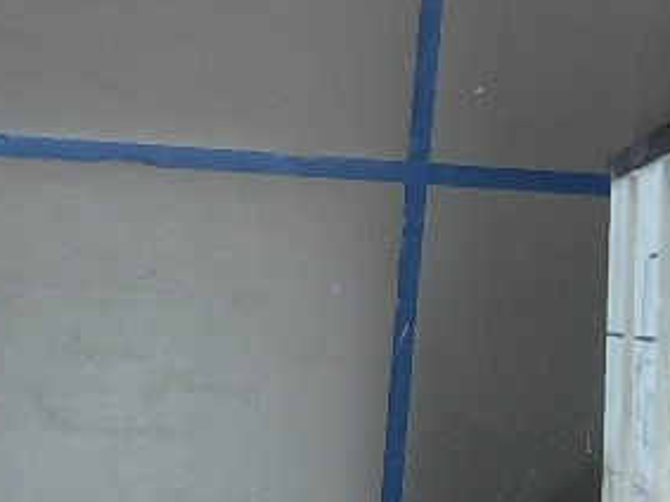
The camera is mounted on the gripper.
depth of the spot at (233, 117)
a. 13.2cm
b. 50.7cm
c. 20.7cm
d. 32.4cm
b
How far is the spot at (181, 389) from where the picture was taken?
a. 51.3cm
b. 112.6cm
a
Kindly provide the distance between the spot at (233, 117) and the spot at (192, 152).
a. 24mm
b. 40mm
a
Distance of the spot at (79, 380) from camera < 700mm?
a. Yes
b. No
a
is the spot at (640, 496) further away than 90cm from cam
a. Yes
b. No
b
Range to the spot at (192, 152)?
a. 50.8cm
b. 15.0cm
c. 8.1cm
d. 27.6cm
a
